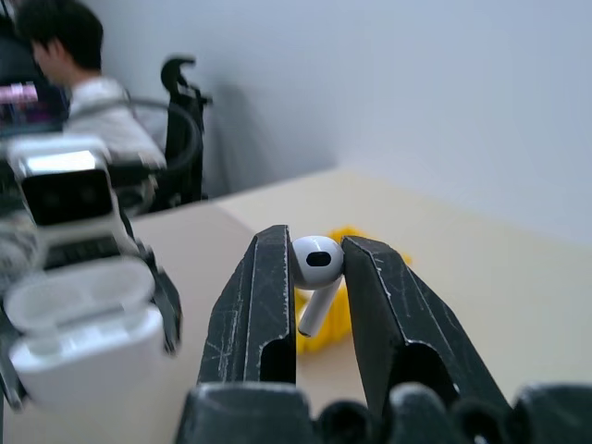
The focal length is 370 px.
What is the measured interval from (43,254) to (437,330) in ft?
0.711

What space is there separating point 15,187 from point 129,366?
0.114 meters

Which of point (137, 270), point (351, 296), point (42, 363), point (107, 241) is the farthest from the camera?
point (107, 241)

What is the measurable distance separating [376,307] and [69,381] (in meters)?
0.123

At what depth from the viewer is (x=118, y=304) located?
148 mm

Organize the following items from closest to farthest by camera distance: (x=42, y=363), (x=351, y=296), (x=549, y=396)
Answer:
(x=549, y=396) → (x=351, y=296) → (x=42, y=363)

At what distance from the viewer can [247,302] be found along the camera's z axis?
2.54 inches

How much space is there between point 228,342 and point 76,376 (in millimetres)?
106

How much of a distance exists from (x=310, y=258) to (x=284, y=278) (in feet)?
0.081

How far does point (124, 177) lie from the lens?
215 mm

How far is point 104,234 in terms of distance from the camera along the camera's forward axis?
0.217 metres

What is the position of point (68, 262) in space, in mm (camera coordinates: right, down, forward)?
(-122, 22, 198)

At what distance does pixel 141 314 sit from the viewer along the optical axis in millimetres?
146

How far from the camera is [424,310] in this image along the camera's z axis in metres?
0.065

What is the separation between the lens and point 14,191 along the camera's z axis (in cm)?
18.4

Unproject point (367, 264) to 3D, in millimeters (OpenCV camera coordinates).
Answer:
(16, 9, 77)

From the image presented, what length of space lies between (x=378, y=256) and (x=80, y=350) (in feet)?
0.375

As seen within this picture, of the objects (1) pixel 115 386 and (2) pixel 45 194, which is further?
(2) pixel 45 194

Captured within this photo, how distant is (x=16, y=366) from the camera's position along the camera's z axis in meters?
0.123

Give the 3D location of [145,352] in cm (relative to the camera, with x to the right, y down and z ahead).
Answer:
(-5.7, 5.1, 14.1)

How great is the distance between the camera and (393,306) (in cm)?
6.4

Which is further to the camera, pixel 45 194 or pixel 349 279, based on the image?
pixel 45 194

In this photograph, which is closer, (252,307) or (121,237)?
(252,307)
